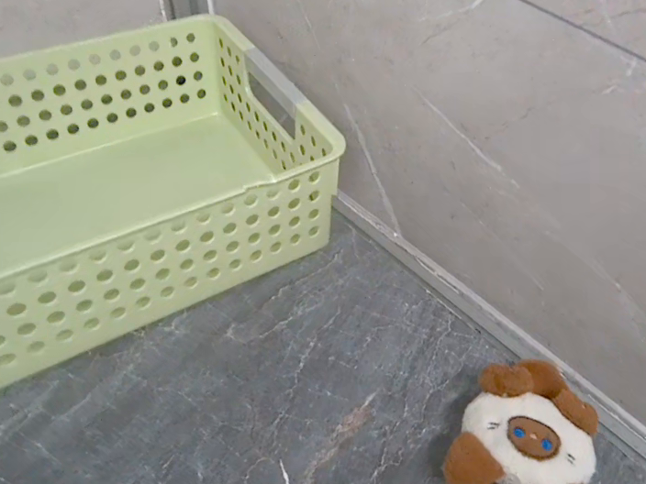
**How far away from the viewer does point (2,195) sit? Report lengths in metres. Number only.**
0.513

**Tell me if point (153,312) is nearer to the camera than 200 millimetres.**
no

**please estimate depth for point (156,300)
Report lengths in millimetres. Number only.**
412

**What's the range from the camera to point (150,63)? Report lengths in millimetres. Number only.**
535

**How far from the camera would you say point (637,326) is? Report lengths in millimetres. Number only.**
370

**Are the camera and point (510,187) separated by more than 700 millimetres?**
no

